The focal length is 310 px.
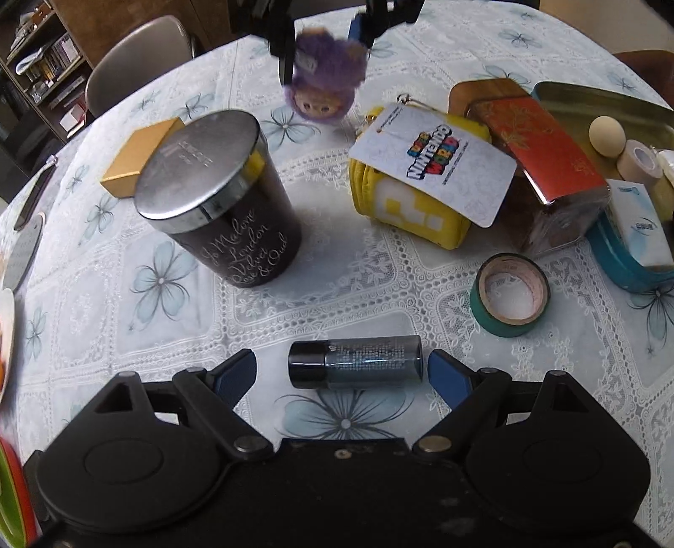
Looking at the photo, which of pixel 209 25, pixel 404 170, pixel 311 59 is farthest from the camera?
pixel 209 25

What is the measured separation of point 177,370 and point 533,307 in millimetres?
248

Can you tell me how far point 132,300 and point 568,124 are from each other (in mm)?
449

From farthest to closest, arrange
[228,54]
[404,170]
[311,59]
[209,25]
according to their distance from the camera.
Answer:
1. [209,25]
2. [228,54]
3. [311,59]
4. [404,170]

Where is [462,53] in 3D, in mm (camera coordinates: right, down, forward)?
(153, -292, 312)

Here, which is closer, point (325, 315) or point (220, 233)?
point (220, 233)

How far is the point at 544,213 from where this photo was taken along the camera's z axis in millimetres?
142

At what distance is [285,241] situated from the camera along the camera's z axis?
20.1 centimetres

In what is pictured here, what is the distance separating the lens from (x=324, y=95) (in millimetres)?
204

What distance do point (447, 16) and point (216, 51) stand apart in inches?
17.14

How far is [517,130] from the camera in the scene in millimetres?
157

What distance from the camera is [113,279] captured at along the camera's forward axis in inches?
9.85

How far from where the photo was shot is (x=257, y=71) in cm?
36.6

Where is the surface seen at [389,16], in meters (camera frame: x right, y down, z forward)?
(0.031, -0.182, 0.162)

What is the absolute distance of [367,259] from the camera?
0.688 ft

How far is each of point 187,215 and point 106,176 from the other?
0.26m

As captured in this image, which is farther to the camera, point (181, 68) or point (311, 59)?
point (181, 68)

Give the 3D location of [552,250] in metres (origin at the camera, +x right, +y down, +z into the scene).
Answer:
(0.147, -0.020, 0.187)

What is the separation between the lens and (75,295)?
10.07 inches

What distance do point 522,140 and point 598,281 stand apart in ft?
0.38

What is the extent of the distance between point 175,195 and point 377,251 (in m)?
0.13

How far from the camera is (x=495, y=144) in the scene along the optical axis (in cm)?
16.4

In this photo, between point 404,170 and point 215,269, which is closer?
point 404,170
